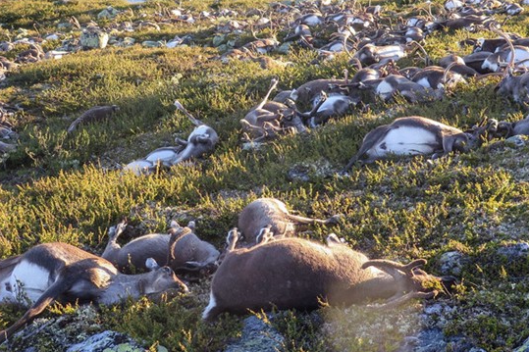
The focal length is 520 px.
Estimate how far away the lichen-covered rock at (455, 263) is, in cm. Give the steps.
Endpoints: (438, 261), (467, 261)
Physical size ≈ 22.4 cm
Apparent size = 467 − 438 = 29 px
Depth = focal length × physical size / apparent size = 520 × 22.4 / 29 = 401.7 cm
